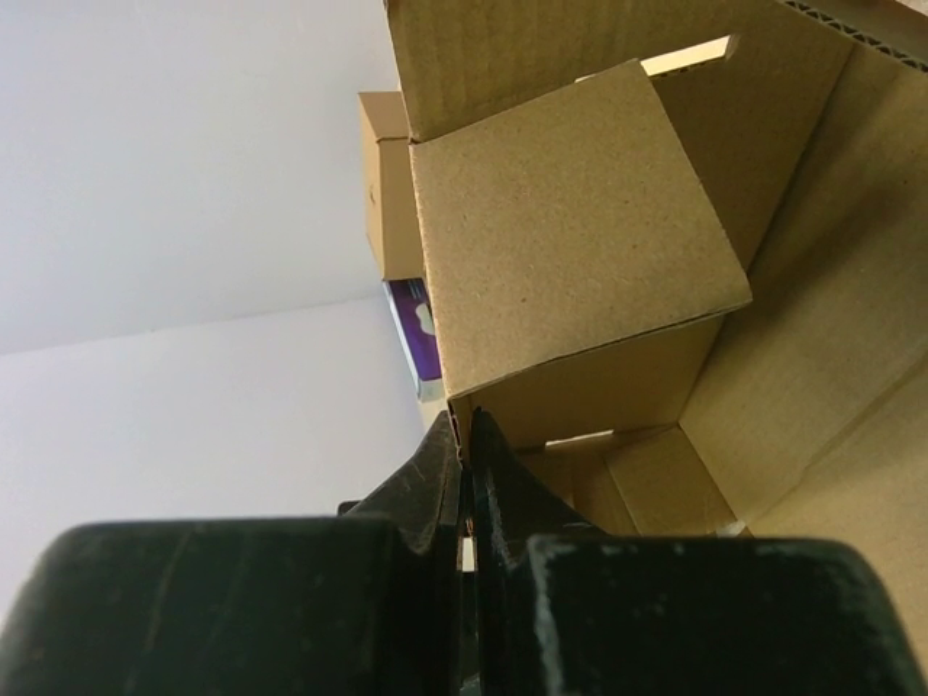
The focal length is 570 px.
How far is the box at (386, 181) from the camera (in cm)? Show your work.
Actual span ≈ 19.6 cm
Edge pixels: (377, 93), (398, 279)
Span in the image = √((398 − 377)² + (279 − 93)²) = 187 px
Distance from the camera = focal length × actual span / span in the image = 570 × 19.6 / 187 = 59.7 cm
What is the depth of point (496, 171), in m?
0.126
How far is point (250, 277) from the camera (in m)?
0.873
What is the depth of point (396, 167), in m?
0.553
